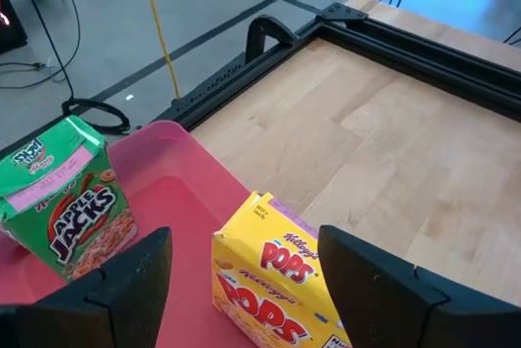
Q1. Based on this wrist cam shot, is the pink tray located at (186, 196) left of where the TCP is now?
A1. Yes.

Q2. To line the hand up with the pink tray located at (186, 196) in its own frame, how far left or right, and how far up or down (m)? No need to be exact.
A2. Aligning the claw with the pink tray located at (186, 196) in gripper coordinates takes 0.04 meters to the left and 0.07 meters down.

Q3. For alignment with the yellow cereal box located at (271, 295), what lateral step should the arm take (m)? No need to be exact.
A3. To line the gripper up with the yellow cereal box located at (271, 295), it needs to move 0.02 meters to the right.

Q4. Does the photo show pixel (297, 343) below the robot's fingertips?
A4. Yes.

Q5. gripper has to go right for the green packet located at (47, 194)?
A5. No.

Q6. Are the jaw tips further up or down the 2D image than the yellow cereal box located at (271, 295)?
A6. In the 2D image, the jaw tips appear further up.

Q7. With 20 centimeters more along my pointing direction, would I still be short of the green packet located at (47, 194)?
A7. No.

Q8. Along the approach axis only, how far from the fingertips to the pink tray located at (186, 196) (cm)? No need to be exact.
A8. The along-axis distance from the fingertips to the pink tray located at (186, 196) works out to 20 centimeters.

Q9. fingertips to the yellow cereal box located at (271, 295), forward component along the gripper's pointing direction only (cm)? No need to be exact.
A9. Projected onto the approach axis, the distance from the fingertips to the yellow cereal box located at (271, 295) comes to 4 centimeters.

